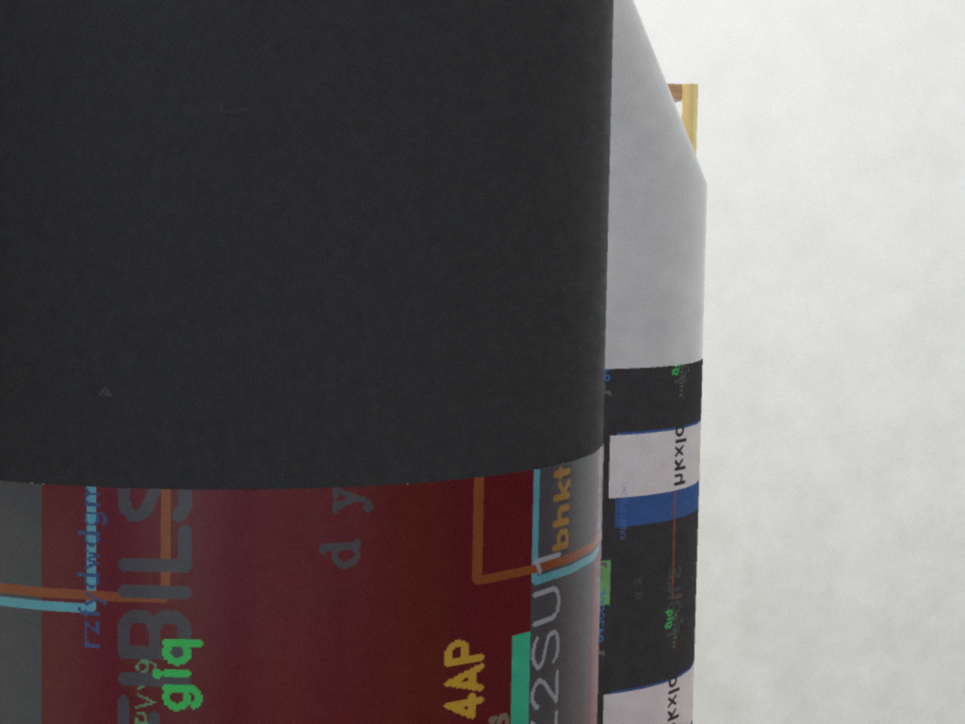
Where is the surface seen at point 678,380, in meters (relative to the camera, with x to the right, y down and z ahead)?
(0.039, 0.004, 0.392)

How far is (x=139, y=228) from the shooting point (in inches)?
7.26

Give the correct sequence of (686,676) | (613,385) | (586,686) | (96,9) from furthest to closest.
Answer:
1. (686,676)
2. (613,385)
3. (586,686)
4. (96,9)

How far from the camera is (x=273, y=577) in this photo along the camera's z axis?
188 millimetres

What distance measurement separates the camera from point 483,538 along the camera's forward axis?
0.199 meters

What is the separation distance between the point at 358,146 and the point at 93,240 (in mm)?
27

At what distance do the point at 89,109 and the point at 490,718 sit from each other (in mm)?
73

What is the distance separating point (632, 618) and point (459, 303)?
20.3cm

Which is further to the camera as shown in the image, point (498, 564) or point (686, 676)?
point (686, 676)

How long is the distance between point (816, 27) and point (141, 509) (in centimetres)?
230.0

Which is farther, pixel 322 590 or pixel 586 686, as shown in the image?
pixel 586 686

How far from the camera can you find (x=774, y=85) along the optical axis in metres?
2.406

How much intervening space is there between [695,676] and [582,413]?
2.298 meters

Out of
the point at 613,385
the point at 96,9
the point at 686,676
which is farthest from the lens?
the point at 686,676

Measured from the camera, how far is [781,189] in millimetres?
2418

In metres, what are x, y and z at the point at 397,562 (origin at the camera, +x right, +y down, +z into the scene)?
(-0.008, 0.020, 0.193)

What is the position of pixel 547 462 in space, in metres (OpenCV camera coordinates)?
(0.007, 0.011, 0.206)

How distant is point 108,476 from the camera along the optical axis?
0.187m

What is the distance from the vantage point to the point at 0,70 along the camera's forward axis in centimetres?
18.6

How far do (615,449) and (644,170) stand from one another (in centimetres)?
5.4

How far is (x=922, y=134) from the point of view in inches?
95.48

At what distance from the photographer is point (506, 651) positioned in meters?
0.203

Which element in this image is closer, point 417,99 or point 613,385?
point 417,99
